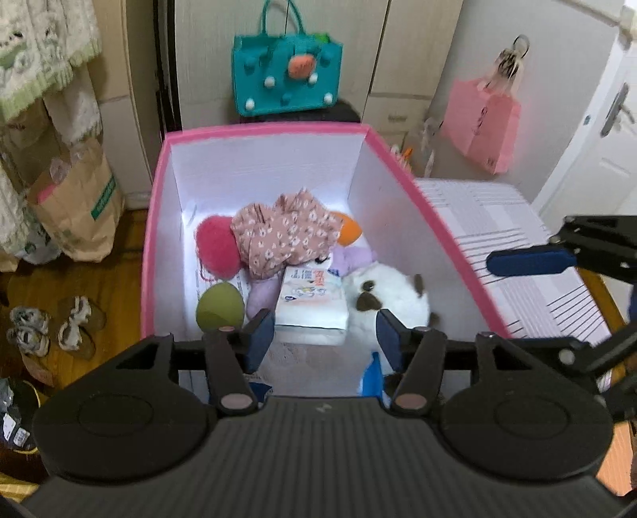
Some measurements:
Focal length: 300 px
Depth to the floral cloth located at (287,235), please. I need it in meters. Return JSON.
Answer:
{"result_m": 0.217}
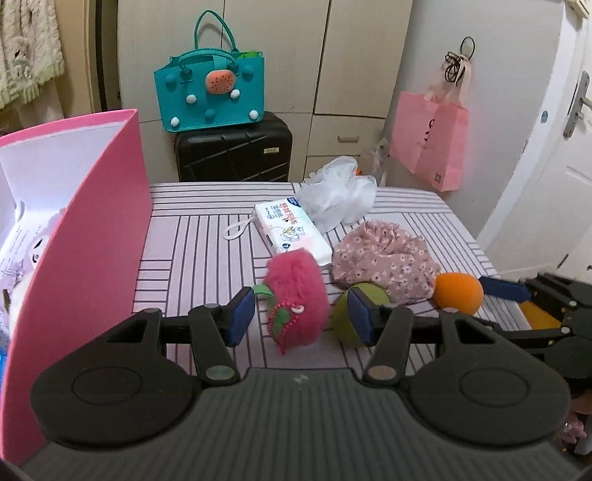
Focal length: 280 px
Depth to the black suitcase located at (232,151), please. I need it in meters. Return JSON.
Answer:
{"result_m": 0.760}
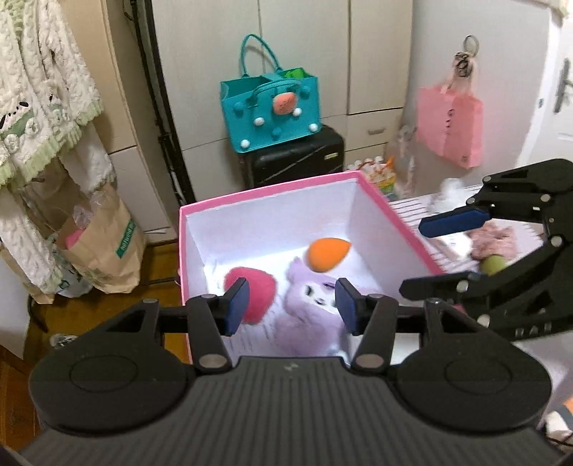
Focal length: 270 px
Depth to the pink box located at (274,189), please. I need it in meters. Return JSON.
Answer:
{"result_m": 0.283}
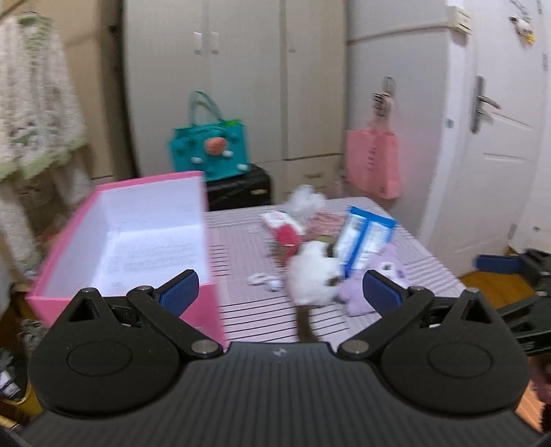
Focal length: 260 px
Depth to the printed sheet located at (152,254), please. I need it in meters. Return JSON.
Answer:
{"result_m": 0.397}
